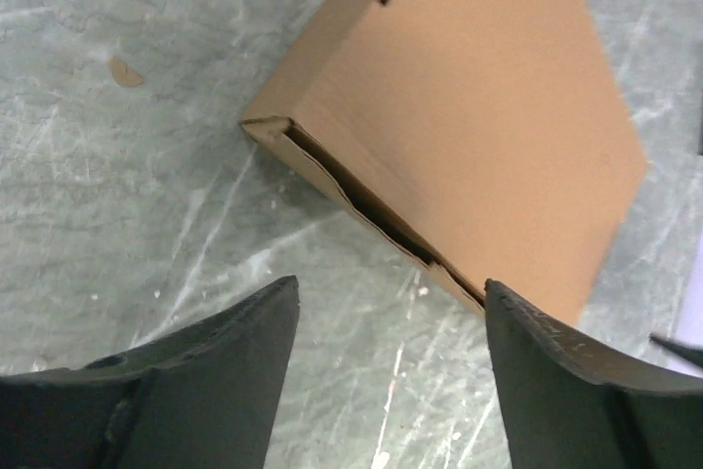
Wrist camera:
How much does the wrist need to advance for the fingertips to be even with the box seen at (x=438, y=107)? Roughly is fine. ~8 centimetres
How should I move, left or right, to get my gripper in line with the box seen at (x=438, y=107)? Right
